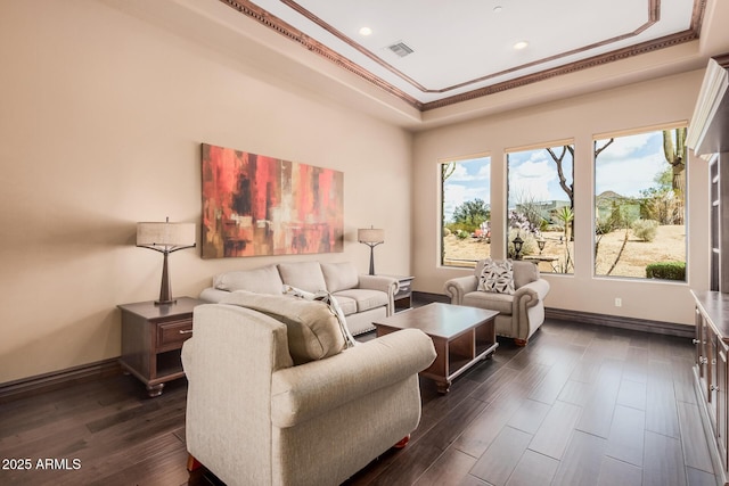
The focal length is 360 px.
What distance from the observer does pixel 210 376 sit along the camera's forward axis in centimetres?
169

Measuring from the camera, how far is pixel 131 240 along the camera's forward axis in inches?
125

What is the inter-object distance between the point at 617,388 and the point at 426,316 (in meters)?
1.59

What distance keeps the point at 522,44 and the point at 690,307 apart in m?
3.69

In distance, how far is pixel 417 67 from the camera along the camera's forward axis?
4738 mm

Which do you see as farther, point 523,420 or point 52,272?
point 52,272

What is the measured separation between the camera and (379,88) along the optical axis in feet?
17.1

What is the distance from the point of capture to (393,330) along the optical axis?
3.03 meters

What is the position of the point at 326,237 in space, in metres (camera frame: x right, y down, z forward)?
(-0.54, -0.08, 5.00)

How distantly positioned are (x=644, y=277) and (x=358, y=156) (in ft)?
14.0

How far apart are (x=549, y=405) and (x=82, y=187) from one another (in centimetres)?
400

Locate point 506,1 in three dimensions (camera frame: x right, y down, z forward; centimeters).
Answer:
(134, -229, 337)

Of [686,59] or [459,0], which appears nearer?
[459,0]

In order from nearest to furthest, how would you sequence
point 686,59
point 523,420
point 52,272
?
point 523,420 → point 52,272 → point 686,59

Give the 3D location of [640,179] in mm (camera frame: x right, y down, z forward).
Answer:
(3613, -834, 4660)

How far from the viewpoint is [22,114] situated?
2646 millimetres

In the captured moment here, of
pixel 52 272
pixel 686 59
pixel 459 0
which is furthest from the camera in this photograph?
pixel 686 59

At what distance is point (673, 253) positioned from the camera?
4449mm

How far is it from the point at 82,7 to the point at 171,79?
0.76 m

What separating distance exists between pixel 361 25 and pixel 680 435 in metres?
4.30

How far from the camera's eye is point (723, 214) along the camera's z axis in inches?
109

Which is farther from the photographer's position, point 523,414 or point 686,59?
point 686,59

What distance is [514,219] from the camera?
18.7 ft
